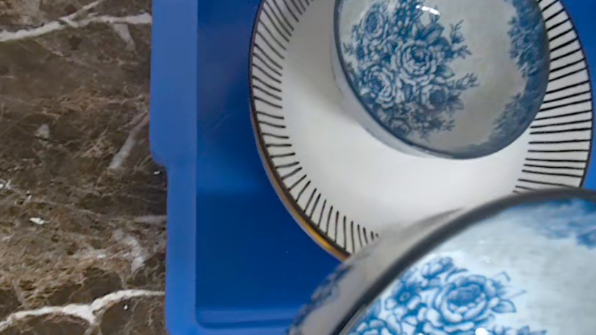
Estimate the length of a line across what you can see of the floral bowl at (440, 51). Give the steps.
Actual size ≈ 11.1 cm
Edges: (335, 29), (549, 50)
Size in the image = √((549 - 335)² + (50 - 29)²) = 215 px
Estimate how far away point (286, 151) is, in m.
0.26
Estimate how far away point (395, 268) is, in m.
0.08
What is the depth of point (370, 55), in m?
0.29
